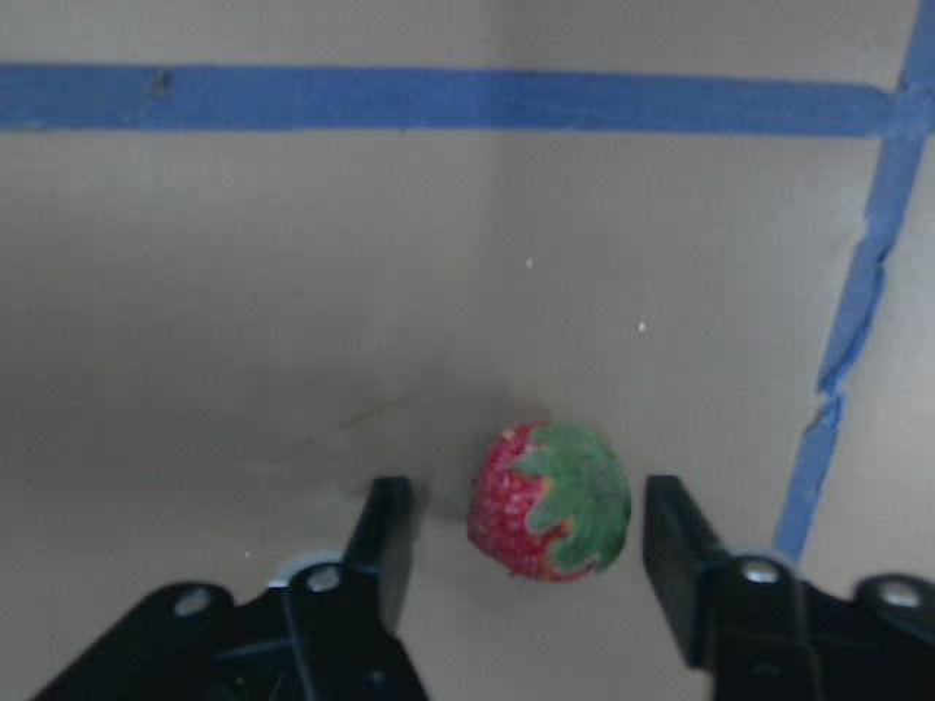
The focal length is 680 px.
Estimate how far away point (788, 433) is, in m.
0.16
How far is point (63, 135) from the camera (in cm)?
10.8
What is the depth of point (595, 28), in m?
0.12
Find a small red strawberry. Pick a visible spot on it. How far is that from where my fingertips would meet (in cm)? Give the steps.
Where the fingertips would meet: pixel (528, 514), depth ≈ 15.9 cm
Small red strawberry: pixel (550, 507), depth ≈ 12.7 cm
Forward = object depth - fingertip depth = 12.7 - 15.9 = -3.2 cm
Right of the fingertips ≈ 0.2 cm
Down from the fingertips ≈ -0.9 cm
Distance = √(forward² + right² + down²) = √((-3.2)² + 0.2² + (-0.9)²) = 3.3 cm
